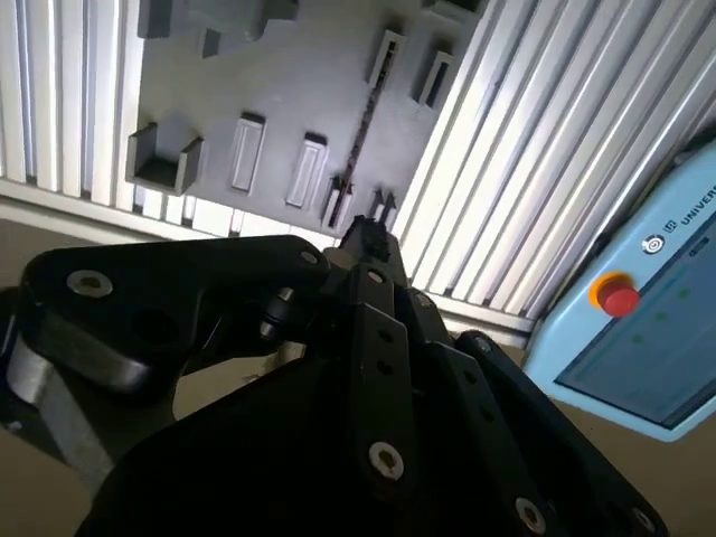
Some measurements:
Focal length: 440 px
Q1. Which of pixel (274, 31) and pixel (509, 451) is at the front, depth-wise? Return JSON.
A1. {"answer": "pixel (509, 451)"}

Q2. Which of pixel (150, 94) and pixel (484, 225) is at the front, depth-wise? Return JSON.
A2. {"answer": "pixel (150, 94)"}

Q3. Which of pixel (667, 422) and pixel (119, 170) is at the front, depth-wise? Return JSON.
A3. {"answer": "pixel (119, 170)"}

Q4. Give the depth of pixel (411, 85) relative to the camera. [cm] Roughly is fine. Return JSON.
A4. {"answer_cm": 31}

Q5. Estimate the true distance between pixel (411, 85) and pixel (150, 94). [cm] Roughly is fine. Return JSON.
A5. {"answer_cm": 18}

